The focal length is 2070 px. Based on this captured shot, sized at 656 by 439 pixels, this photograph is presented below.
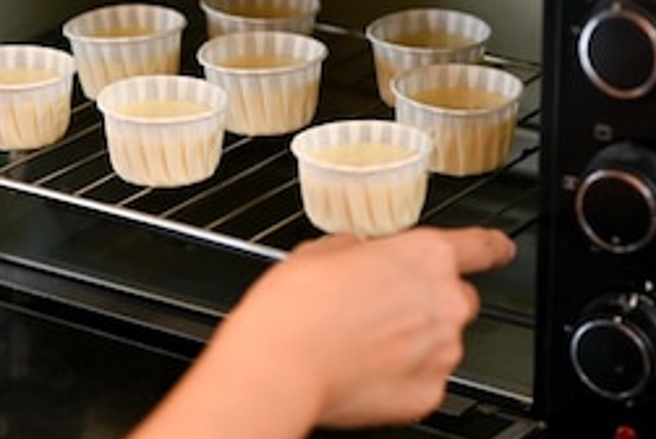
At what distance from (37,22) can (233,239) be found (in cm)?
27

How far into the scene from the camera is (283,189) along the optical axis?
3.83 ft

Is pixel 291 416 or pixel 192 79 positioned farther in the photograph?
pixel 192 79

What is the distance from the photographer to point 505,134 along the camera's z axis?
3.70ft

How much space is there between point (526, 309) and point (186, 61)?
33cm

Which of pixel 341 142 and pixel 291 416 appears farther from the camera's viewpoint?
pixel 341 142

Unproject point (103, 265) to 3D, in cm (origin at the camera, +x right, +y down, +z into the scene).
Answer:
(-13, 3, 121)

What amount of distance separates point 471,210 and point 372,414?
324 millimetres

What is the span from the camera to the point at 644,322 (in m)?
0.97

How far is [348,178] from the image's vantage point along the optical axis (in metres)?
1.06

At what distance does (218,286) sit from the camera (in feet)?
3.91

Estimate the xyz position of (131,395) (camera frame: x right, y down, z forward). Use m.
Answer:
(-0.10, 0.09, 1.04)

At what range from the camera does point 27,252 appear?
1.22 meters

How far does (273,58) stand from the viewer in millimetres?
1221

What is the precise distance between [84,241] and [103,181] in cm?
8

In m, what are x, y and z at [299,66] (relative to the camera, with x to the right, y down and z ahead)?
(-0.02, -0.09, 1.18)

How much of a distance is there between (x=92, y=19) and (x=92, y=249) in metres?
0.14

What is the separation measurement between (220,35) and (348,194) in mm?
243

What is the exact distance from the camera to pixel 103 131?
1.26 meters

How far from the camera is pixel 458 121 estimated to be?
111 centimetres

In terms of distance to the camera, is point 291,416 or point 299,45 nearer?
point 291,416
